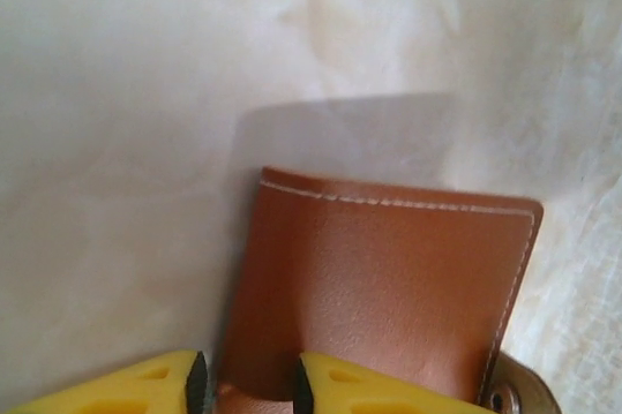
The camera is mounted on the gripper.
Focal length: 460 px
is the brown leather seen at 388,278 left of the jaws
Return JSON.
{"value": false}
